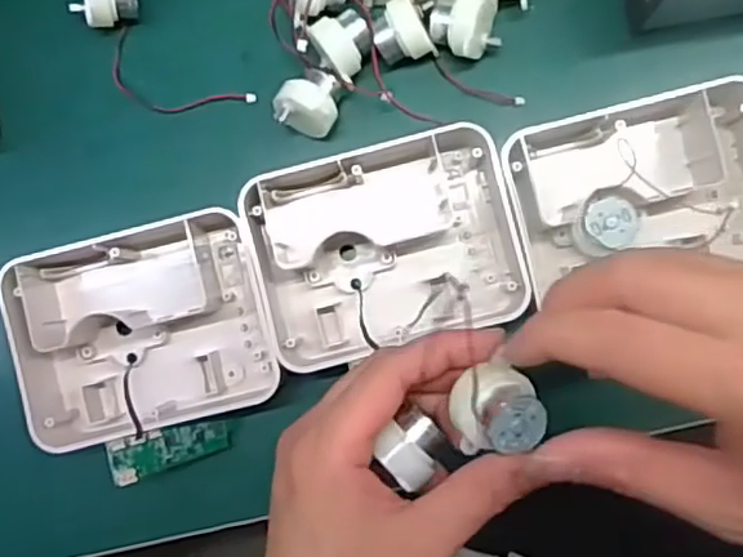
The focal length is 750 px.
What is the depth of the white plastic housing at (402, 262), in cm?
38.5
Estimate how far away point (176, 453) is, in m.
0.378
